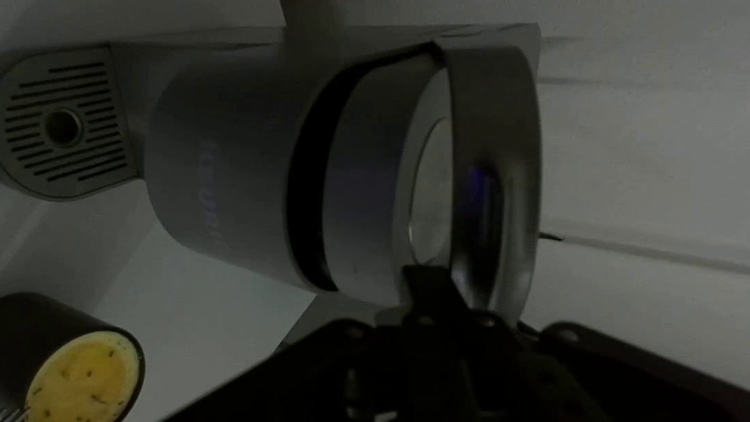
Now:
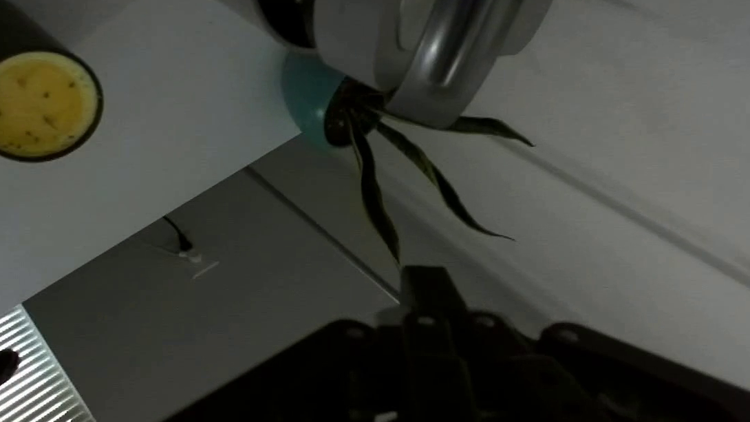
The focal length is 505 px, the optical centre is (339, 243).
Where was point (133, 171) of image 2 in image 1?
[175, 397]
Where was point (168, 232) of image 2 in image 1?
out of view
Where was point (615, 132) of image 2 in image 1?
[615, 189]
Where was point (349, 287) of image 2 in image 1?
hidden
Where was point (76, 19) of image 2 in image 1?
[93, 280]
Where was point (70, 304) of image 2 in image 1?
out of view
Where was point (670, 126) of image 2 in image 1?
[666, 168]
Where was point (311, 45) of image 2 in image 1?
moved
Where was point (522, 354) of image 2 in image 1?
on the gripper
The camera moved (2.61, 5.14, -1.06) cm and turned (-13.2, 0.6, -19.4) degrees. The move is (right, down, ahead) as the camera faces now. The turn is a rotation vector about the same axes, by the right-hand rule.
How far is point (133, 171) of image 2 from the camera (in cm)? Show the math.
Same point in image 1: (175, 397)
Lens distortion: small
Corrected for the turn = (175, 397) rotated by (13.2, -0.6, 19.4) degrees = (152, 217)
Shift in y = 217 - 171 = 46 px
Pixels from centre = 217 - 243 = -26 px
Depth = (focal length * move down - pixels from centre * move ahead) / shift = (505 * 5.14 - (-26) * (-1.06)) / 46 = (2595.7 - 27.56) / 46 = 2568.14 / 46 = 55.8 cm
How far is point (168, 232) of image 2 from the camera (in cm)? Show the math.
Same point in image 1: out of view, so can't triangulate
Depth by eye ≈ 105.9 cm
